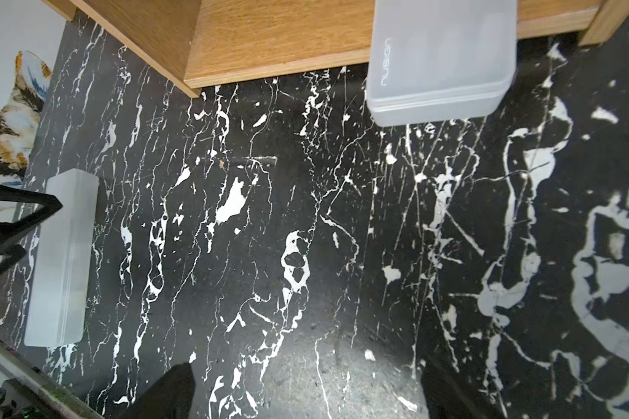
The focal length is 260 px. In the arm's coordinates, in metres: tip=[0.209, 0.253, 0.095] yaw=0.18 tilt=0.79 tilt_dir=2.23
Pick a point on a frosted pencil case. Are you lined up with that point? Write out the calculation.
Frosted pencil case: pixel (441, 63)
Going straight down, the gripper lands at: (362, 339)
Error right in the picture: about 0.059 m
Error up in the picture: about 0.142 m
Picture right, in the arm's axes = (cos(yaw), sin(yaw)) = (cos(0.18), sin(0.18)) = (0.984, 0.179)
Picture up, in the arm's axes = (-sin(yaw), cos(yaw)) = (-0.179, 0.984)
Move = error right * picture right + error up * picture up = 0.059 * (0.984, 0.179) + 0.142 * (-0.179, 0.984) = (0.033, 0.150) m
New position = tip + move = (0.209, 0.253) + (0.033, 0.150) = (0.242, 0.403) m
Length of the move = sqrt(0.033^2 + 0.150^2) = 0.154 m
Lined up (within 0.02 m)? 0.154 >= 0.02, so no
